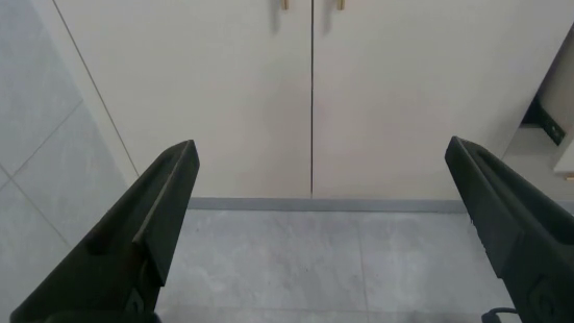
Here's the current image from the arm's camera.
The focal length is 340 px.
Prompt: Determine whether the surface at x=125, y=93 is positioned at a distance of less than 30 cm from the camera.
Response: No.

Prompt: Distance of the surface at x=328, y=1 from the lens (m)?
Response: About 0.506 m.

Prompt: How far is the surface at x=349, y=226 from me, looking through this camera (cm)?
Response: About 87.1 cm.

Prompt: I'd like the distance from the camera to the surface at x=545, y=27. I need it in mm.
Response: About 505 mm.

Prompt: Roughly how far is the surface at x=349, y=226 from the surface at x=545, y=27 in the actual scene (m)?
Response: About 0.578 m.

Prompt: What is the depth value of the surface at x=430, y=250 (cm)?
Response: About 80.8 cm.

